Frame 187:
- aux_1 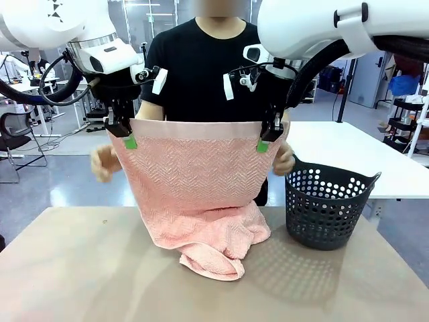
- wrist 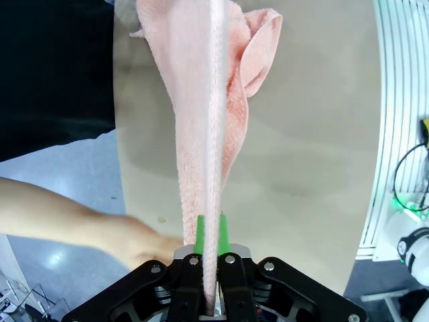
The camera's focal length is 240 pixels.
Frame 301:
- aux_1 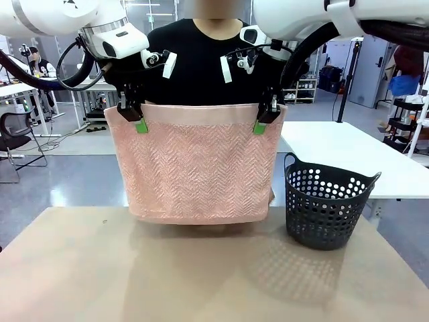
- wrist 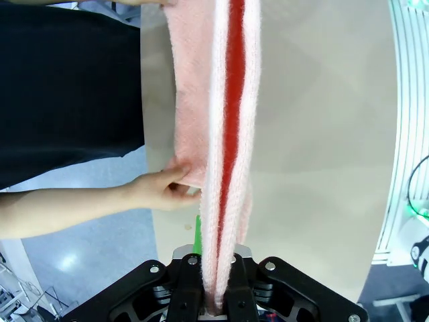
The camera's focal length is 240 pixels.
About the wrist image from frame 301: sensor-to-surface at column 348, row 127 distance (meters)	0.46
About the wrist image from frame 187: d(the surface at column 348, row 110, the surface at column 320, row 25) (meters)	0.19
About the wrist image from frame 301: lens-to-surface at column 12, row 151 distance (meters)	0.30
